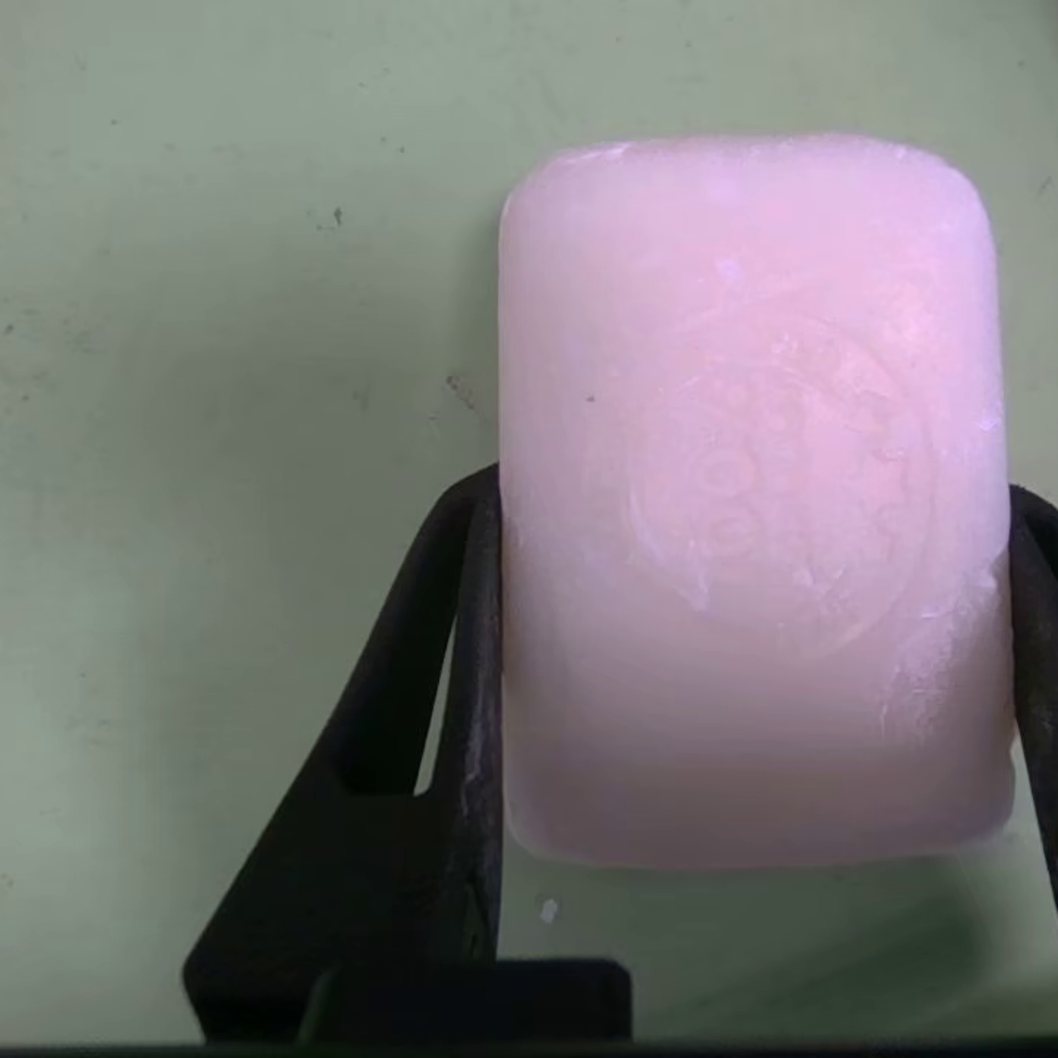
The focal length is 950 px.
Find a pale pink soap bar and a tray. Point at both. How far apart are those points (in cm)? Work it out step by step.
Pale pink soap bar: pixel (756, 438), depth ≈ 11.3 cm
Tray: pixel (116, 372), depth ≈ 14.1 cm
Difference in the image plane ≈ 9.4 cm
Depth difference = 14.1 - 11.3 = 2.8 cm
Distance = √(difference in the image plane² + depth difference²) = √(9.4² + 2.8²) = 9.8 cm
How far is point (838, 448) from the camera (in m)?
0.112
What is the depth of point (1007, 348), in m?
0.137
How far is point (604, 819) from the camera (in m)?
0.115
